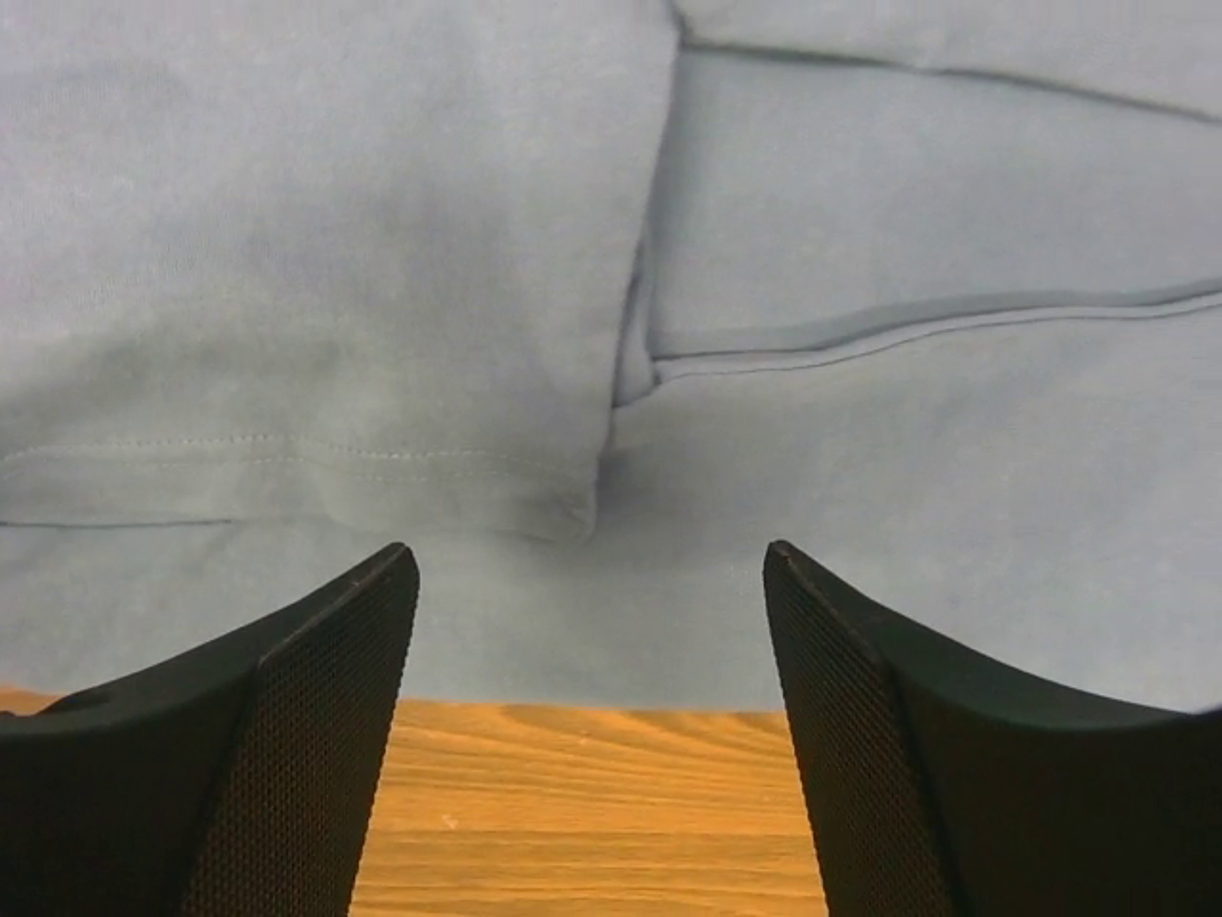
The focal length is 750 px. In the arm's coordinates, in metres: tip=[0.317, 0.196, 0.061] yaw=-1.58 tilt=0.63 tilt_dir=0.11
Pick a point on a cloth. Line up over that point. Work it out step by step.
Cloth: pixel (319, 239)
Where the gripper would land: (607, 495)
Gap right in the image ≈ -0.066 m
Gap up in the image ≈ 0.064 m
Image right, in the arm's axes = (cos(yaw), sin(yaw)) = (cos(-1.58), sin(-1.58)) = (-0.009, -1.000)
Image up, in the arm's axes = (-sin(yaw), cos(yaw)) = (1.000, -0.009)
Move = gap right × image right + gap up × image up = -0.066 × (-0.009, -1.000) + 0.064 × (1.000, -0.009) = (0.065, 0.065) m
Goal = tip + move = (0.317, 0.196) + (0.065, 0.065) = (0.382, 0.261) m
Length of the move = √(0.065² + 0.065²) = 0.092 m
Already lined up (within 0.02 m)? 0.092 ≥ 0.02, so no
